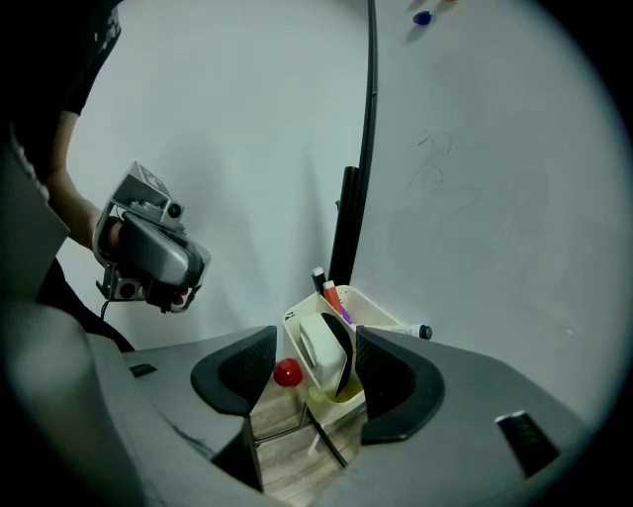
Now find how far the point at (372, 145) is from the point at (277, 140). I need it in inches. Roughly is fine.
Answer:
Straight line: 20 in.
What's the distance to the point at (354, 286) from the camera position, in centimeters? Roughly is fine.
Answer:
20 cm from the camera.
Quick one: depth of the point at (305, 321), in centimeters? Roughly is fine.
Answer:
Its depth is about 13 cm.
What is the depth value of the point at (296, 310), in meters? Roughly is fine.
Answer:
That's 0.18 m.
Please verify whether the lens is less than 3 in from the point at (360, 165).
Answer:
No.
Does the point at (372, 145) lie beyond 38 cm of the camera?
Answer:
No.
